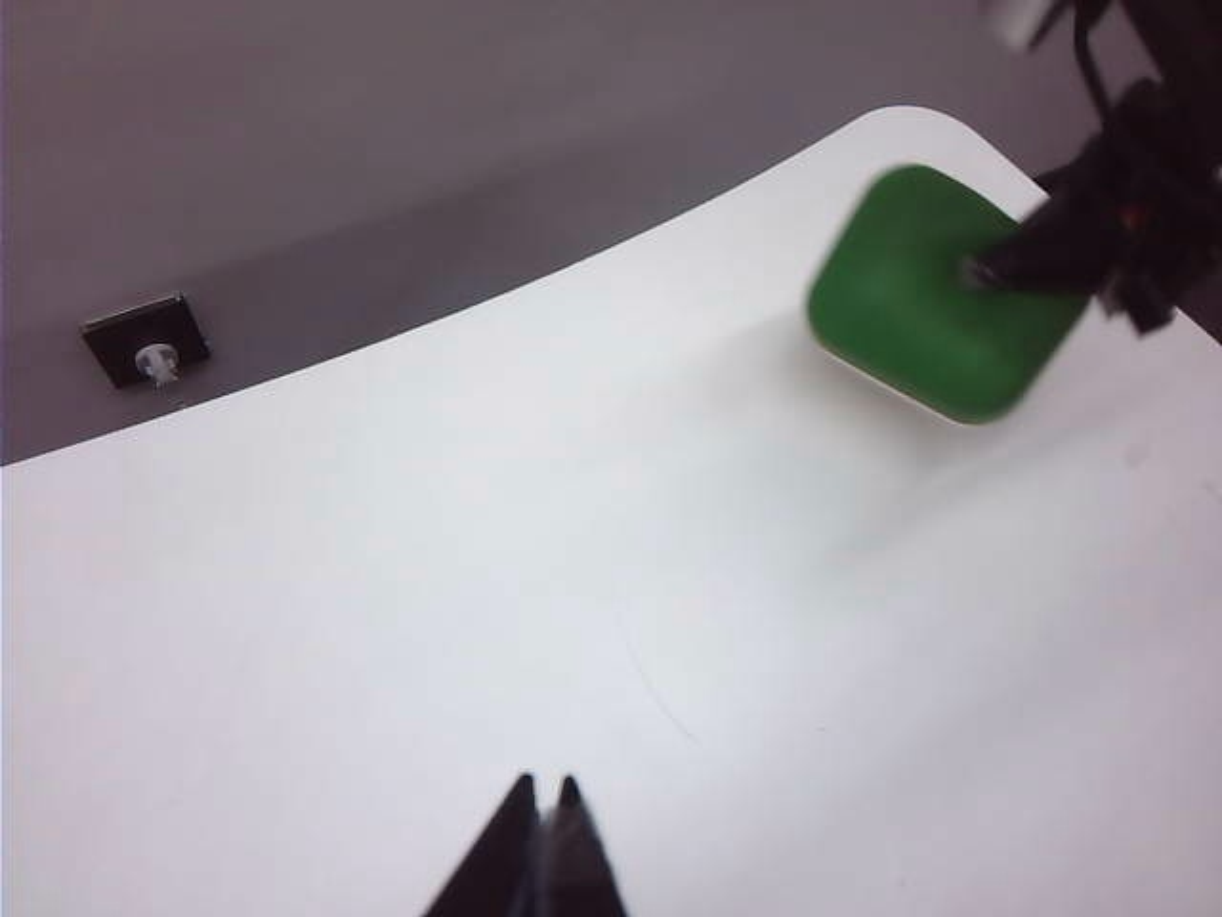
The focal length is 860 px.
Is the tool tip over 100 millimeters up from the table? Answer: yep
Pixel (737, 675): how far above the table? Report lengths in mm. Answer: 0 millimeters
